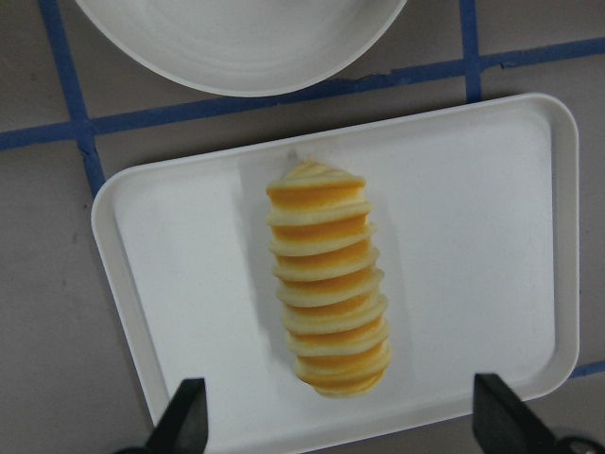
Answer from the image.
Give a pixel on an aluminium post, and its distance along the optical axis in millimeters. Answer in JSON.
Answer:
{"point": null, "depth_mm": null}
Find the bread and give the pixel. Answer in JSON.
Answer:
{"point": [326, 292]}
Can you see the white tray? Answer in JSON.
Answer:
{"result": true}
